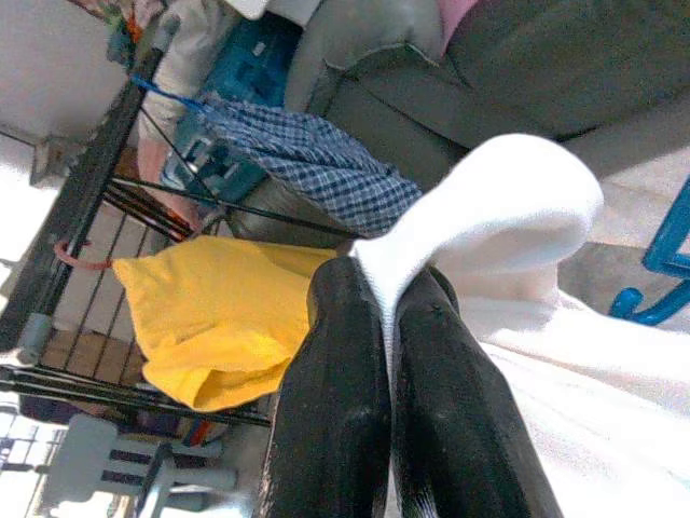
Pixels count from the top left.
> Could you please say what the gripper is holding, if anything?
The gripper is pinching a piece of white fabric between its black fingers.
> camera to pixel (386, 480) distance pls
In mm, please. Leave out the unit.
62
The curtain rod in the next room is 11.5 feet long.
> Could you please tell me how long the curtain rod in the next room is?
The curtain rod in the next room is 11.5 feet long.
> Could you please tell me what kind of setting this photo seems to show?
A cluttered indoor living area
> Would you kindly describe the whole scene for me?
A gripper with black fingers is in front of a dark metal rack, with white fabric between its fingertips. A yellow cloth and a blue checkered cloth are by the rack. Dark grey padded seating is behind them, and a light-coloured plastic chair is in the lower left.
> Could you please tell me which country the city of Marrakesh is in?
Morocco
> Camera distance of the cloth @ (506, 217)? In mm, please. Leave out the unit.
82
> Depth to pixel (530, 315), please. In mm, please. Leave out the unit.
112
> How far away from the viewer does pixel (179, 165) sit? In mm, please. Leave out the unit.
1193
